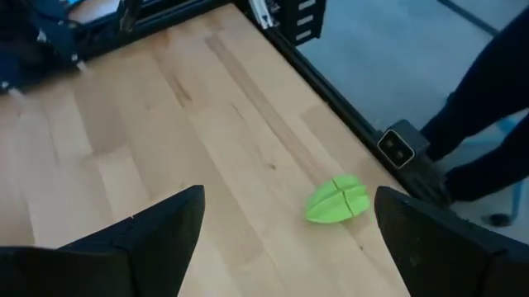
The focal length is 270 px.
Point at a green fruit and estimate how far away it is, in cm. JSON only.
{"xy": [337, 199], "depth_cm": 30.6}
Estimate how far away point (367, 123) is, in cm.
39.2
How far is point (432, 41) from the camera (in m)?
1.513
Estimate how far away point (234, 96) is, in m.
0.438
